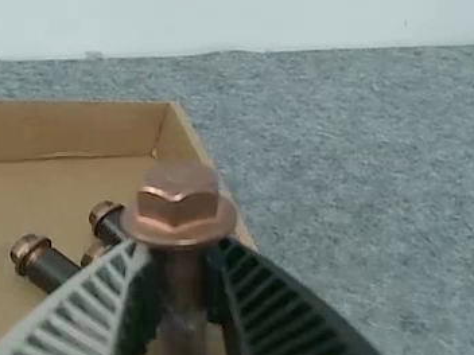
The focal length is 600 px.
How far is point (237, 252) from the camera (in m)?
0.112
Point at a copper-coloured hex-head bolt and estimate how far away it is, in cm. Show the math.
Position in the image: (178, 210)
Opposite edges: (131, 205), (232, 205)
Span in pixels = 232 - 131 = 101 px
True span ~ 1.8 cm
Depth = focal length * true span / span in pixels = 600 * 1.8 / 101 = 10.7 cm
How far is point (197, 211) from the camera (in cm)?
10.6
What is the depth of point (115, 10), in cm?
43.9
